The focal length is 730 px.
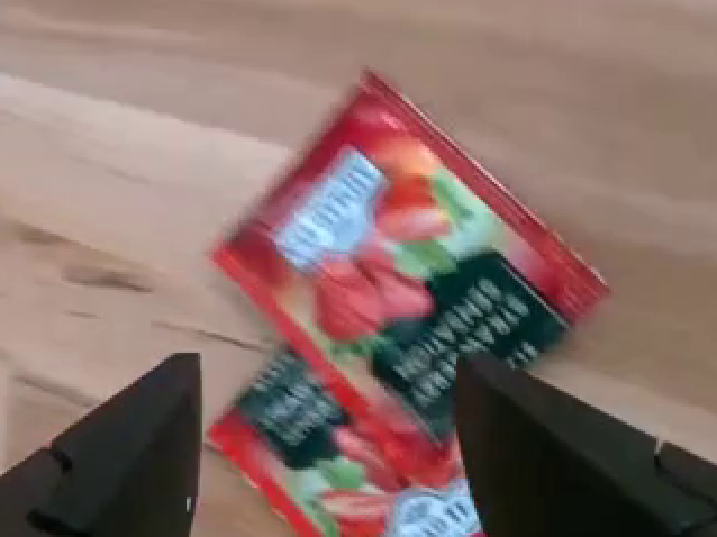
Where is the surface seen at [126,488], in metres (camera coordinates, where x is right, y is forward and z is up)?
(-0.021, 0.065, -0.020)

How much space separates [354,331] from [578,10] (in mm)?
89

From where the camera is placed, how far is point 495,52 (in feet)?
0.56

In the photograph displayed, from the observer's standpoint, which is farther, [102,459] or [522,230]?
[522,230]

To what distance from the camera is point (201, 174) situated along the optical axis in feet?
0.65

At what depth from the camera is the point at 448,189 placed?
17.3cm

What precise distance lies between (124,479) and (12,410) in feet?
0.64

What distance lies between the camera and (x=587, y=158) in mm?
167

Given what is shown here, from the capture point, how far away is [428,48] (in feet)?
0.57

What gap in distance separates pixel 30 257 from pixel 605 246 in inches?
6.58

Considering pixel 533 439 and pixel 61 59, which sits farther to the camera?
pixel 61 59

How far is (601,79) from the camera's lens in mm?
164

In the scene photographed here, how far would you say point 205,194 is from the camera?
19.8cm

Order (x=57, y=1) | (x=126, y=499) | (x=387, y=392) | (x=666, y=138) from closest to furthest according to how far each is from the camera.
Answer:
1. (x=126, y=499)
2. (x=666, y=138)
3. (x=387, y=392)
4. (x=57, y=1)

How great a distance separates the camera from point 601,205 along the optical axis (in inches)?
6.61

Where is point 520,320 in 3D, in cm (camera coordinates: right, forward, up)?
(3.6, 17.0, -1.2)

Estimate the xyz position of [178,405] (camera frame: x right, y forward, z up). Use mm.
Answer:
(-21, 85, -16)

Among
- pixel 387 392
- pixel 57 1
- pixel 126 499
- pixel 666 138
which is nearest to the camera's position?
pixel 126 499

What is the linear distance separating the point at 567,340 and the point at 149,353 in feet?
0.38

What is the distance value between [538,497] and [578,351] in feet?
0.31

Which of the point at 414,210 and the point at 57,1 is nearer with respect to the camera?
the point at 414,210

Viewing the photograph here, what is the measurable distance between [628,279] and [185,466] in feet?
0.38

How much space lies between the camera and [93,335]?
21.8 cm
